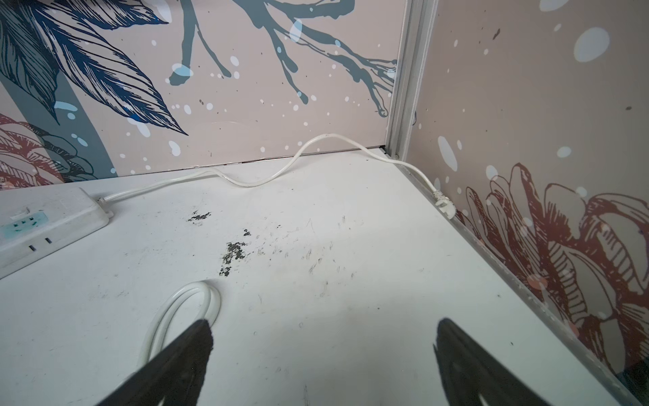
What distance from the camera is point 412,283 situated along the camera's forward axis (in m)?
0.237

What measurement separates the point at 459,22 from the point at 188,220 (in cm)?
45.9

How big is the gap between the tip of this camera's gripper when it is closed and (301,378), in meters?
0.112

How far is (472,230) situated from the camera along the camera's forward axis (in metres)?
0.353

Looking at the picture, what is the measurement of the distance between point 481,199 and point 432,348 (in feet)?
0.735

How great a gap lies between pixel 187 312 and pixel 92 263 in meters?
0.147

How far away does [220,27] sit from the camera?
0.365 m

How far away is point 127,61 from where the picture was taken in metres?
0.362

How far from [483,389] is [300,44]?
1.504 ft

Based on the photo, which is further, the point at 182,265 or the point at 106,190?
the point at 106,190

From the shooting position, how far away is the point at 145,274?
0.810ft

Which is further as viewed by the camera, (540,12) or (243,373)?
(540,12)

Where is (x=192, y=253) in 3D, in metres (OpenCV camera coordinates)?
(-0.155, 0.060, 0.270)

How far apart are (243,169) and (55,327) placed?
0.286 m

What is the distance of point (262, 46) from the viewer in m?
0.389

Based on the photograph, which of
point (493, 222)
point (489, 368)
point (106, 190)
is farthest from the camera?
point (106, 190)

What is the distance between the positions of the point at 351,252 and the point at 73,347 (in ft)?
0.861

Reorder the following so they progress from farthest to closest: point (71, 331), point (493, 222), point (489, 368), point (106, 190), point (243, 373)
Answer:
point (106, 190) > point (493, 222) > point (71, 331) > point (243, 373) > point (489, 368)

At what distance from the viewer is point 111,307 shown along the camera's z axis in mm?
218

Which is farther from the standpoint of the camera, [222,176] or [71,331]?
[222,176]

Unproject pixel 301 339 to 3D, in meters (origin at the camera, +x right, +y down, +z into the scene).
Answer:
(-0.019, 0.112, 0.195)

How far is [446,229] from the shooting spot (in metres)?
0.297

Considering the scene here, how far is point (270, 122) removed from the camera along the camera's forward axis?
0.457 metres

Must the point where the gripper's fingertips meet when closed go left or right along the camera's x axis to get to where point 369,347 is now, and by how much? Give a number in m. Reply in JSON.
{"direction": "right", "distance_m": 0.040}

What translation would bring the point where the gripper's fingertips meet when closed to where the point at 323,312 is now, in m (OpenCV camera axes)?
(0.001, 0.049, 0.120)

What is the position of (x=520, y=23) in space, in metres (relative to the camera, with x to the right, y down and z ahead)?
(0.208, -0.174, 0.240)

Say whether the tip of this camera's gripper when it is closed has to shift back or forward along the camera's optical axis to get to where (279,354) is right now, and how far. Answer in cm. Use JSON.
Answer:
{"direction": "forward", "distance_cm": 9.2}
